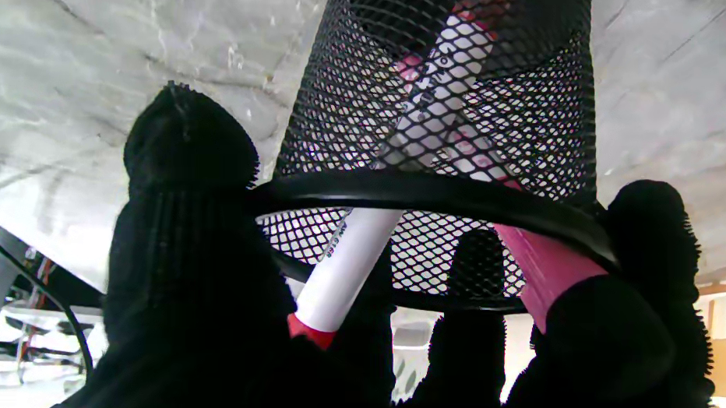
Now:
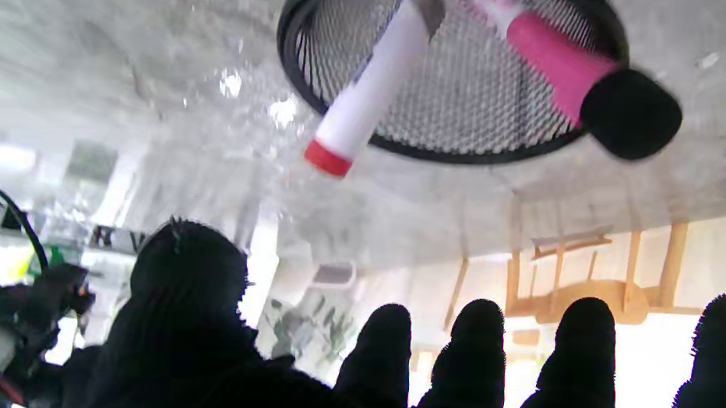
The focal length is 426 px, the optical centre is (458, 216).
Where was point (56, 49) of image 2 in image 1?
[82, 149]
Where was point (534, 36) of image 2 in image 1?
moved
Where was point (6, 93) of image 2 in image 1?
[62, 197]
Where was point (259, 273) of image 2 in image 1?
hidden
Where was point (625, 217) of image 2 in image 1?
out of view
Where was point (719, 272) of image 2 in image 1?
out of view
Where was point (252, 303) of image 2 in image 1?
hidden
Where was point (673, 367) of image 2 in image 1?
out of view
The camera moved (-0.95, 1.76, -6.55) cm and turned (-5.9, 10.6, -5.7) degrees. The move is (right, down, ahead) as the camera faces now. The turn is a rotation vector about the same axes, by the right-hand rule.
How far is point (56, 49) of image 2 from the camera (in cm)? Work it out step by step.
Same point in image 1: (82, 149)
Lens distortion: too large to triangulate
Estimated depth ≈ 27.8 cm
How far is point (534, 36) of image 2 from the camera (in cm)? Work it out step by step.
Same point in image 1: it moved, so can't triangulate
Estimated depth ≈ 10.4 cm
